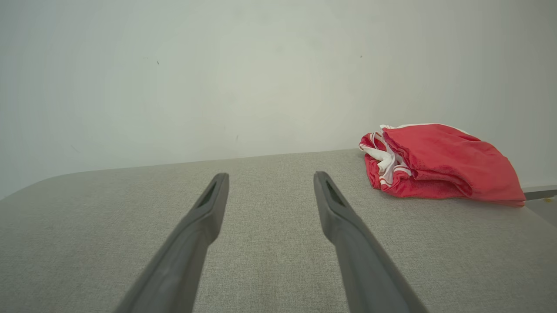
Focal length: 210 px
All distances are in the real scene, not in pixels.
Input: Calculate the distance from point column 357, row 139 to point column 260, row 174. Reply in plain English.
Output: Close to 40.7 cm.
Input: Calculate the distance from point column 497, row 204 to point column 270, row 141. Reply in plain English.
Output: Close to 54.2 cm.
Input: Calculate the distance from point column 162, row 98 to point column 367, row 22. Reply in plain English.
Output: Close to 61.4 cm.
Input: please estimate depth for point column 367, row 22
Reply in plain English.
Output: Roughly 54.5 cm.
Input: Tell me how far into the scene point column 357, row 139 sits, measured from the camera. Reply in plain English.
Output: Close to 67.9 cm.
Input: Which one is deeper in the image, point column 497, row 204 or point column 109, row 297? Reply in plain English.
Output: Point column 497, row 204, by depth.
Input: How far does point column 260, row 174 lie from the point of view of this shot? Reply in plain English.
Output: Approximately 41.1 cm.
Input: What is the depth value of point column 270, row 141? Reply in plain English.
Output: 68.6 cm, roughly.
